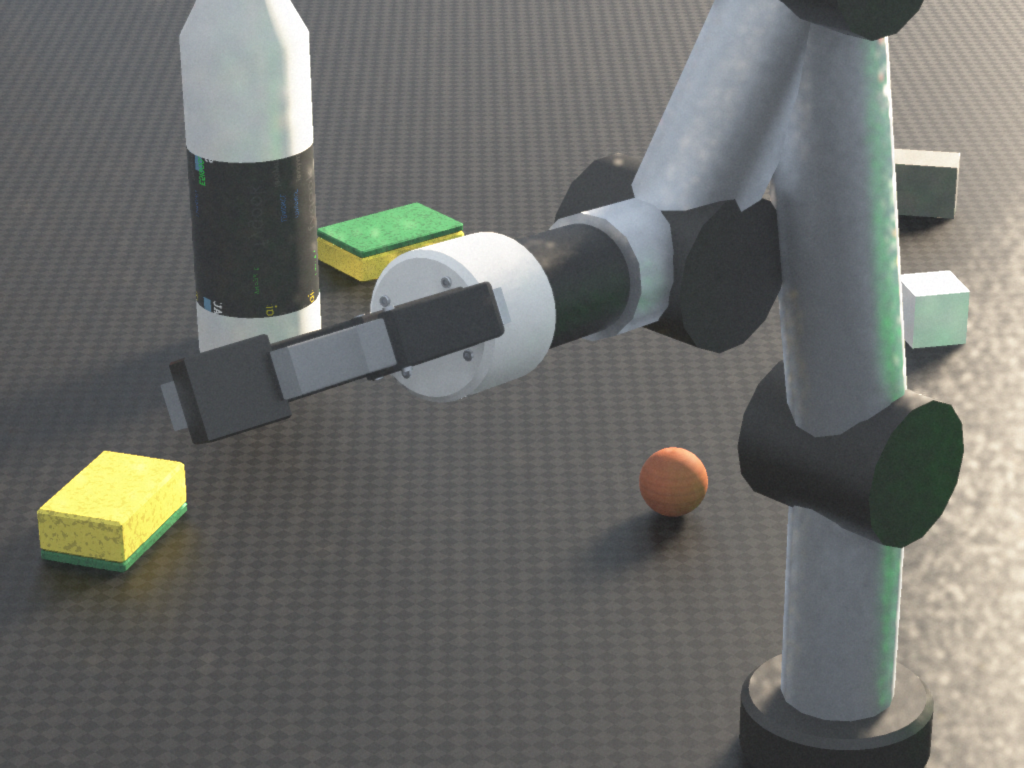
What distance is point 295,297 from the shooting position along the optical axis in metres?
1.747

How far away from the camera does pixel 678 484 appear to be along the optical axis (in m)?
1.523

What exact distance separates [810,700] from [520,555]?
284 mm

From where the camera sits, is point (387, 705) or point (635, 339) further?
point (635, 339)

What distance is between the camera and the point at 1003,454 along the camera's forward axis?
63.98 inches

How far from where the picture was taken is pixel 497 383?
3.402 feet

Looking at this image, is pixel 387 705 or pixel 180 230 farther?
pixel 180 230

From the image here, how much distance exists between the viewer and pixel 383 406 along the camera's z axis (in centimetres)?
170.0

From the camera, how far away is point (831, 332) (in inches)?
45.93

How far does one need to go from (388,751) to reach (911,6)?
483 mm

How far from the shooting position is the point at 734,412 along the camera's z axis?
1687 mm

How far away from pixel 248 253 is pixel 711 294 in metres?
0.645

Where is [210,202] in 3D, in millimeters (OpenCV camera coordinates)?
(-208, -125, 1713)

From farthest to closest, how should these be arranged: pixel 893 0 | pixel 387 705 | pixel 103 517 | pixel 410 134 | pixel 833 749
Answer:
pixel 410 134 > pixel 103 517 > pixel 387 705 > pixel 833 749 > pixel 893 0

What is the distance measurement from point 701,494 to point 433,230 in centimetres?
47.7

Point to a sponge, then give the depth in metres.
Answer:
[112,511], 1.485 metres

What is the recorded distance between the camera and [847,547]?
1.225 meters

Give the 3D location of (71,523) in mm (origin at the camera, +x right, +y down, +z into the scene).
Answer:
(-263, 83, 1483)

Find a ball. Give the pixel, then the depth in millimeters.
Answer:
(673,482), 1523 millimeters
